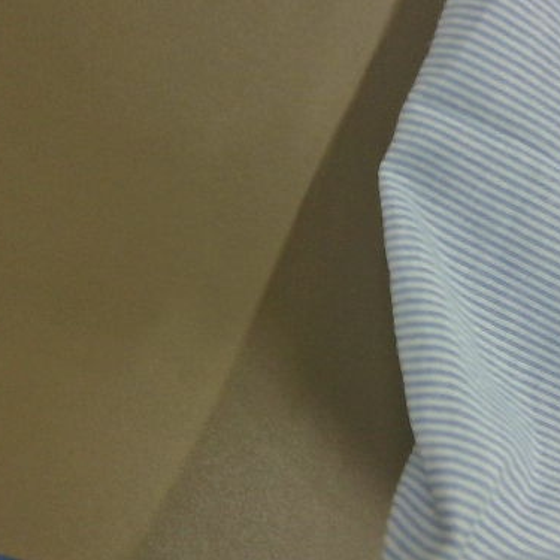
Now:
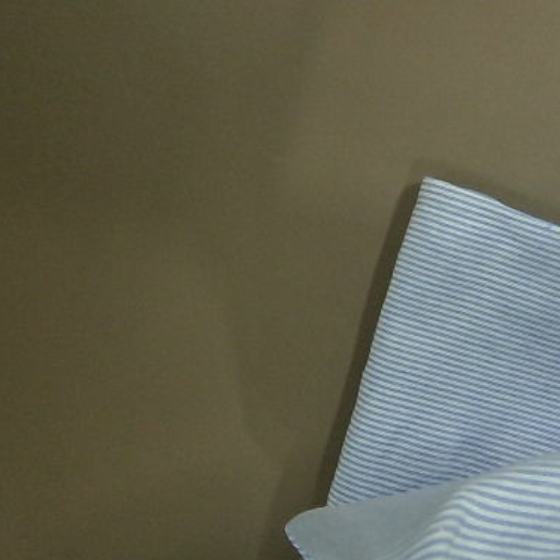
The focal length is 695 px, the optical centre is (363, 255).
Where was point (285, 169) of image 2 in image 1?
out of view
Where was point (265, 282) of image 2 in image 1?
out of view
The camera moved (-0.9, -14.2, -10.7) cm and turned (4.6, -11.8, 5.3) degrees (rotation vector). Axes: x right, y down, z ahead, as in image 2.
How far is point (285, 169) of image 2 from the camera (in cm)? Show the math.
Same point in image 1: out of view, so can't triangulate
Depth by eye ≈ 26.5 cm
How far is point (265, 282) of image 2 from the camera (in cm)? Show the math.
Same point in image 1: out of view, so can't triangulate
Depth by eye ≈ 26.5 cm
